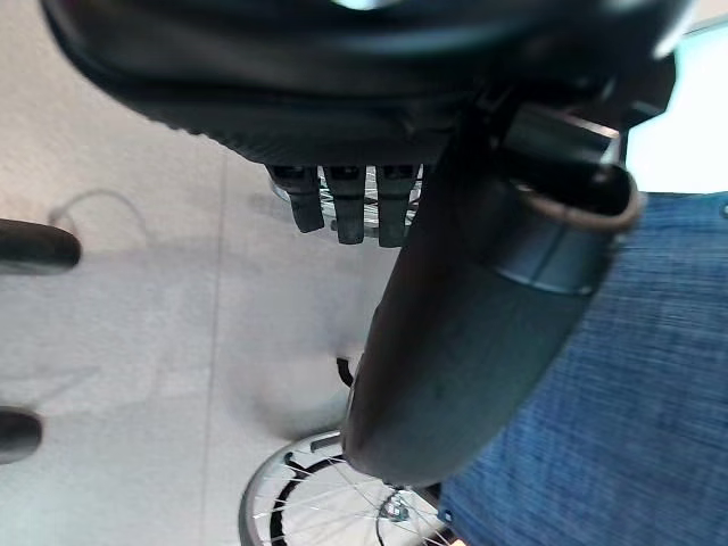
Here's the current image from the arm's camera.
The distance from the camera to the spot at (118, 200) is 20in.
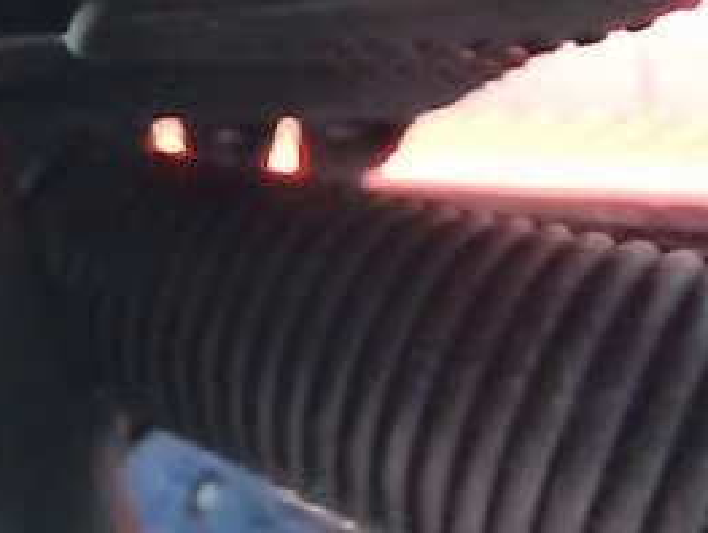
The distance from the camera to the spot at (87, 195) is 3in.
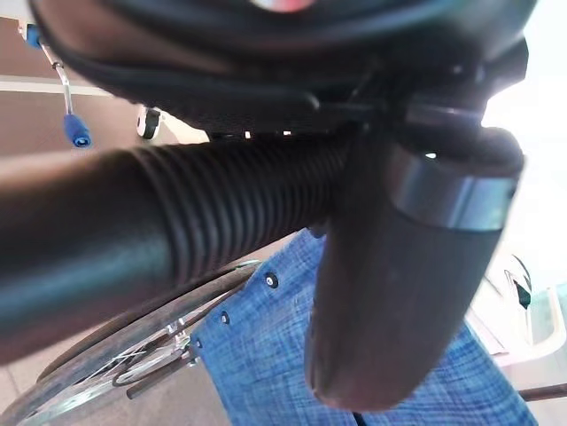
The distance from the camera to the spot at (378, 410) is 3in.
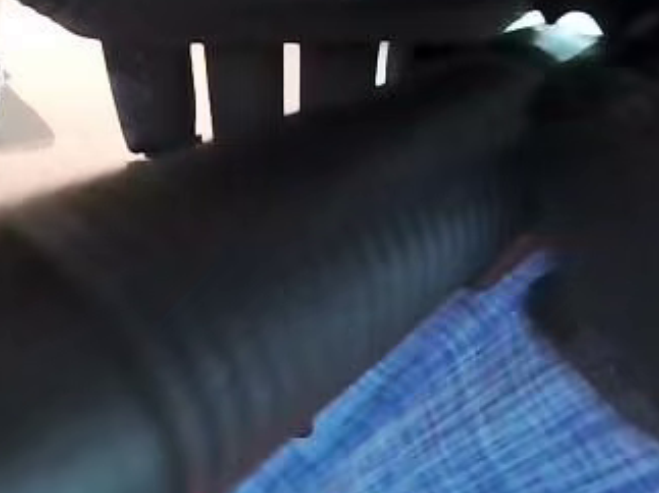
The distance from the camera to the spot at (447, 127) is 2in.
